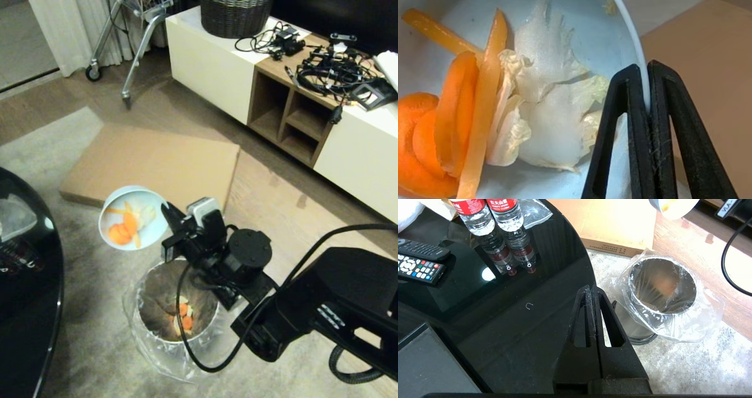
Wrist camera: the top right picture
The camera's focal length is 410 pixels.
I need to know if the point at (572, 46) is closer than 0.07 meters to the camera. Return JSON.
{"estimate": false}

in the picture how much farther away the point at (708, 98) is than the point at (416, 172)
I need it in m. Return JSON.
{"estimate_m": 0.639}

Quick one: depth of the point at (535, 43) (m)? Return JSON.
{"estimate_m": 0.168}

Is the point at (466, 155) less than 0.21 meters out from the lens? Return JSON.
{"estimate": true}

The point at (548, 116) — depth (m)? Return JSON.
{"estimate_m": 0.171}

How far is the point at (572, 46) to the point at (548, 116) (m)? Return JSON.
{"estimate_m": 0.030}

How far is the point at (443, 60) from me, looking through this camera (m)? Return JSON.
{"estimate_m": 0.196}

